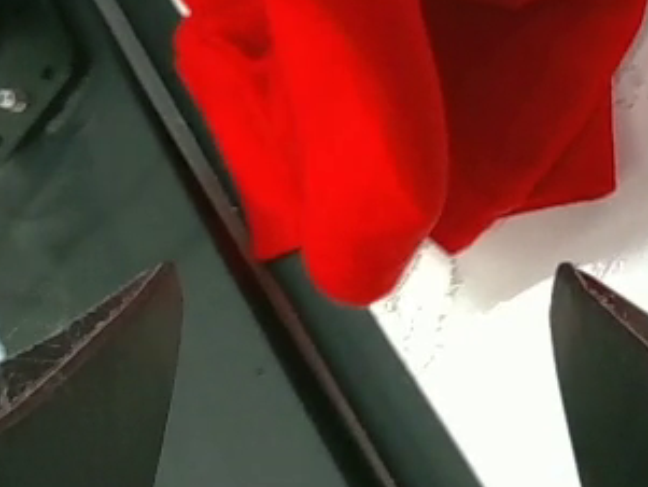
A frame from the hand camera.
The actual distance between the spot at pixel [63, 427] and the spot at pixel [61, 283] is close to 10 in.
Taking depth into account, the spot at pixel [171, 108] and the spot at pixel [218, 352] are 4 in apart.
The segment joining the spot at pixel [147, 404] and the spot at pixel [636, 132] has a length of 6 in.
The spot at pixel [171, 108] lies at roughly 13 in from the camera.
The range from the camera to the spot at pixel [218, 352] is 11 in.
